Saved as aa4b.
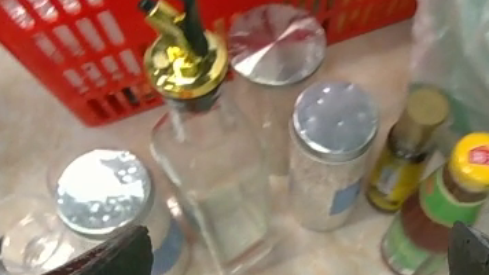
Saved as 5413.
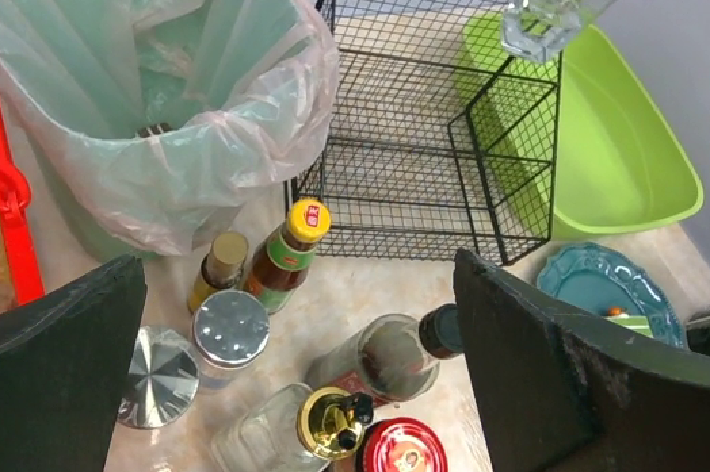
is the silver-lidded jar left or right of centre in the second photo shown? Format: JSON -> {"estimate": "left"}
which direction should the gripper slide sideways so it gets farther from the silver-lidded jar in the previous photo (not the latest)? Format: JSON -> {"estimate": "left"}
